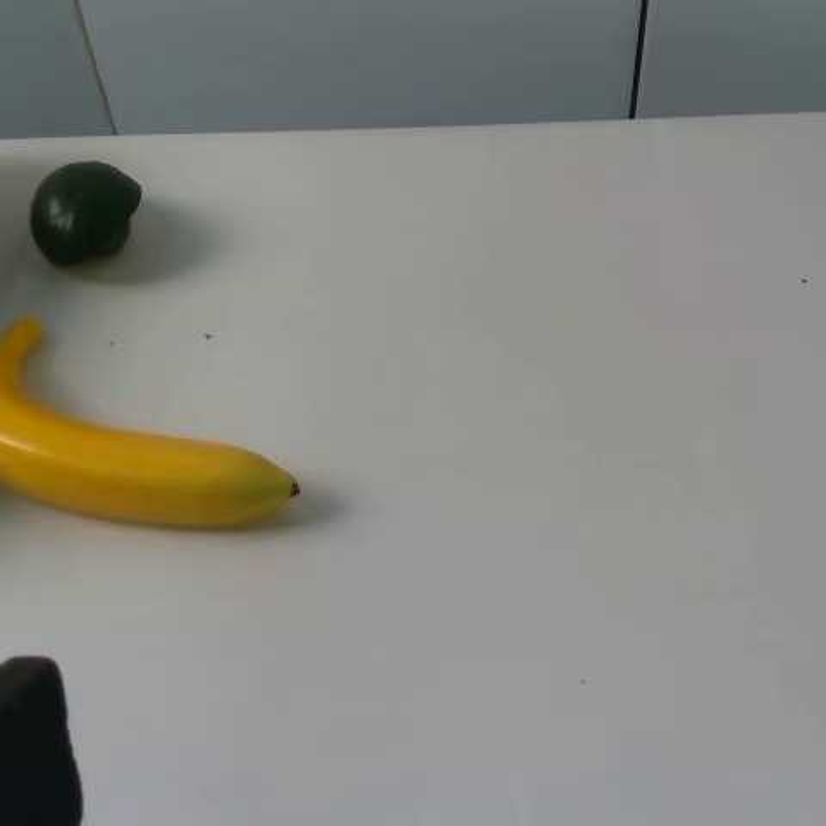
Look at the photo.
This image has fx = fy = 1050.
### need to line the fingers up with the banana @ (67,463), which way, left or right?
Left

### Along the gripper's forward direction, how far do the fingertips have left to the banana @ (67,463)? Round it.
About 12 in

